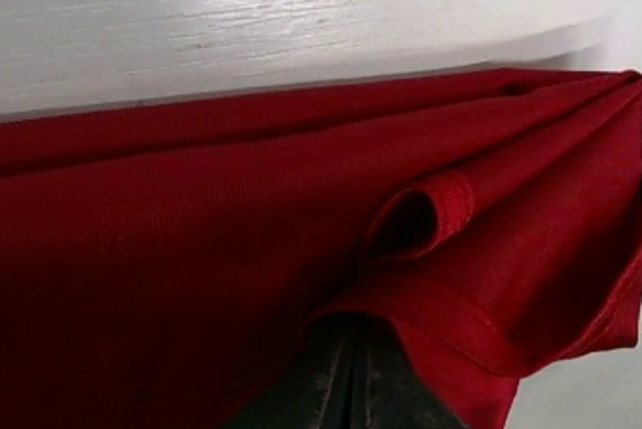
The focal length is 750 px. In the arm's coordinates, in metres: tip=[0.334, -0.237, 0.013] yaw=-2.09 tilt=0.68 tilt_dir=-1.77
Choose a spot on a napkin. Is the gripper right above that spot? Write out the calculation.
Napkin: at (58, 272)
Where the gripper would land: (346, 313)
Error right in the image ≈ -0.049 m
Error up in the image ≈ 0.046 m
Image right, in the arm's axes = (cos(yaw), sin(yaw)) = (cos(-2.09), sin(-2.09)) = (-0.496, -0.868)
Image up, in the arm's axes = (-sin(yaw), cos(yaw)) = (0.868, -0.496)
Move = error right × image right + error up × image up = -0.049 × (-0.496, -0.868) + 0.046 × (0.868, -0.496) = (0.064, 0.020) m
Goal = tip + move = (0.334, -0.237) + (0.064, 0.020) = (0.398, -0.217) m
Distance to move = √(0.064² + 0.020²) = 0.067 m
Lined up (within 0.02 m)? 0.067 ≥ 0.02, so no
